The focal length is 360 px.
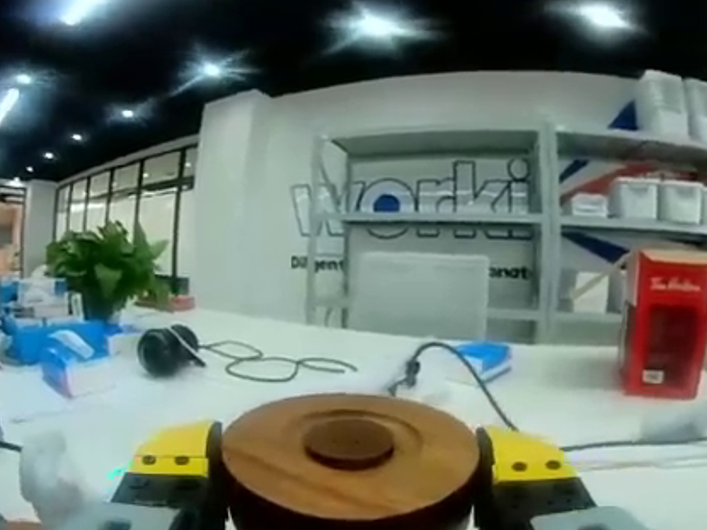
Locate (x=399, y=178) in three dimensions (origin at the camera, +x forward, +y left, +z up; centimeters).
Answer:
(274.0, -35.8, 67.7)

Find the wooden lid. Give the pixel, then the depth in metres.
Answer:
(350,452), 0.087 metres

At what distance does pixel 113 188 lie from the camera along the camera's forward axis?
466.9cm

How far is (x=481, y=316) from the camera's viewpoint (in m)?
1.049

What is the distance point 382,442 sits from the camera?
92 millimetres

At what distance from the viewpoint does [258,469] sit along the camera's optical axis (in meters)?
0.079

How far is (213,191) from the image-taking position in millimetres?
3142

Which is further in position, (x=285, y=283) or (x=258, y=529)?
(x=285, y=283)

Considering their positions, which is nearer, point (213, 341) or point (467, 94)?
point (213, 341)

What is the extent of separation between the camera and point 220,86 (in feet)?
10.050

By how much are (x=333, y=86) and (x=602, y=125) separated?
233.1 centimetres

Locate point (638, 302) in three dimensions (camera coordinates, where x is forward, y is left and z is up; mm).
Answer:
(478, -490, -68)

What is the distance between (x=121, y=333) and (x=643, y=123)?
302.9cm

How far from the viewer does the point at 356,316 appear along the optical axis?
122.5 cm

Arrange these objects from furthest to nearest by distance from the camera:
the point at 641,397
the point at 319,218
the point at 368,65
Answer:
1. the point at 368,65
2. the point at 319,218
3. the point at 641,397

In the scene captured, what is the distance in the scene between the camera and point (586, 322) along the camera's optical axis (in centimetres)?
179.1

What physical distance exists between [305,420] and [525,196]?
8.735 ft

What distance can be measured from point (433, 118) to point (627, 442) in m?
2.702
